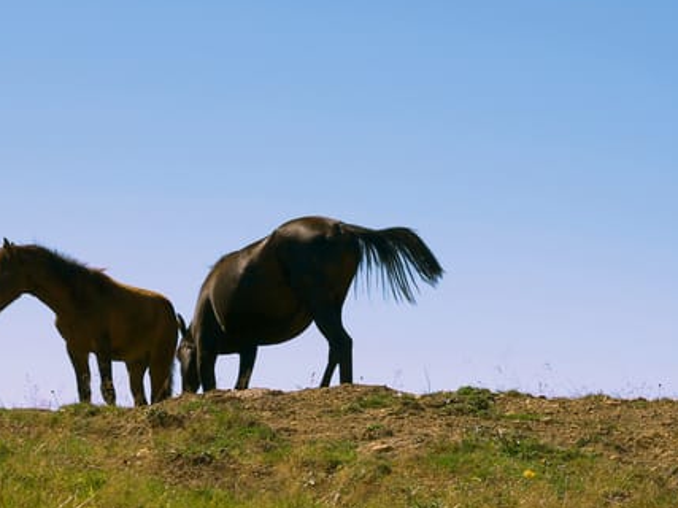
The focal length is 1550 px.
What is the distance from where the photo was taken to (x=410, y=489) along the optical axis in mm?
11505

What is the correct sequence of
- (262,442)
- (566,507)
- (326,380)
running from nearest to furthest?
(566,507) < (262,442) < (326,380)

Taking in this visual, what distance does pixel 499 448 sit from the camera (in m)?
12.7

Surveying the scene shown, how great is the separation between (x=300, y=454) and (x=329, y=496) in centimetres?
109

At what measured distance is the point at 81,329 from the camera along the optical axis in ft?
64.8

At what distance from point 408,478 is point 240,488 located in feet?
4.26

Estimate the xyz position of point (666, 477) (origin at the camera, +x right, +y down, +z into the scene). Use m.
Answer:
(2.53, 1.72, 11.87)

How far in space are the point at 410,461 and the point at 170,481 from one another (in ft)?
6.37

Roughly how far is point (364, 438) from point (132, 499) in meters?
3.15

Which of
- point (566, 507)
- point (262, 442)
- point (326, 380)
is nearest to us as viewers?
point (566, 507)

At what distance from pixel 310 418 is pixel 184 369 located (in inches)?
263

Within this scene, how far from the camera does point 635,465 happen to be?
481 inches

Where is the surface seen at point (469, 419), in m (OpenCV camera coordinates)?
(1.19, 1.51, 14.05)

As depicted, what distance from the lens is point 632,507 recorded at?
11128 millimetres

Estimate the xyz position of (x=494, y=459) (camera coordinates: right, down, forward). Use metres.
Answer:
(1.25, 1.65, 12.36)

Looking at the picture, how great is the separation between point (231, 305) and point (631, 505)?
30.0ft

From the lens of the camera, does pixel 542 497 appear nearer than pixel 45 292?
Yes

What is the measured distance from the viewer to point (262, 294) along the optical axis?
19129 millimetres

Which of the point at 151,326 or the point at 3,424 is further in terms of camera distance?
the point at 151,326

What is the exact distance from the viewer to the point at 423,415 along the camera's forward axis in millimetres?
14250

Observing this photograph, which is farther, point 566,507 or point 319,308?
point 319,308

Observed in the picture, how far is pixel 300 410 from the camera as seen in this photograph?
14.6m

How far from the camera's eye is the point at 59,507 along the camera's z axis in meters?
10.1
